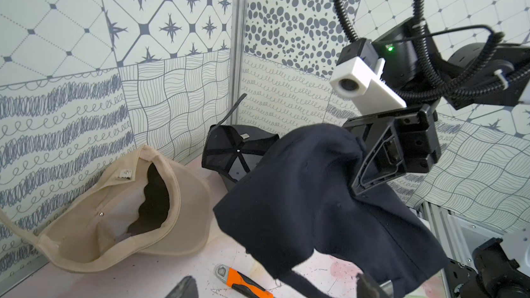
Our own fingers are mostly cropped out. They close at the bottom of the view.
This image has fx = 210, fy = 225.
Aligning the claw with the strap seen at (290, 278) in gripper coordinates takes 1 centimeter right and 5 centimeters down.
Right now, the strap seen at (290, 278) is 6 centimeters from the gripper tips.
